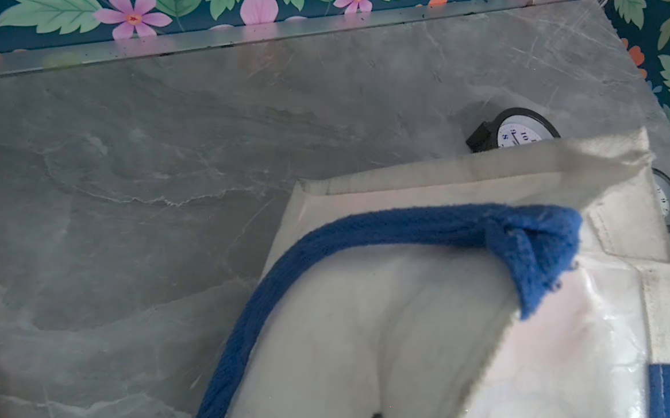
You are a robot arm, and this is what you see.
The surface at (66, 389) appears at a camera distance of 31.3 centimeters.
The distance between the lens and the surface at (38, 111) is 38.4 centimeters.
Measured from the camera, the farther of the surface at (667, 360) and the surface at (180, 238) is the surface at (180, 238).
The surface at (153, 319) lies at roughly 33.5 centimeters from the camera.
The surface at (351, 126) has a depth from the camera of 42.8 centimeters.
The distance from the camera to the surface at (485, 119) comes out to 46.3 centimeters.
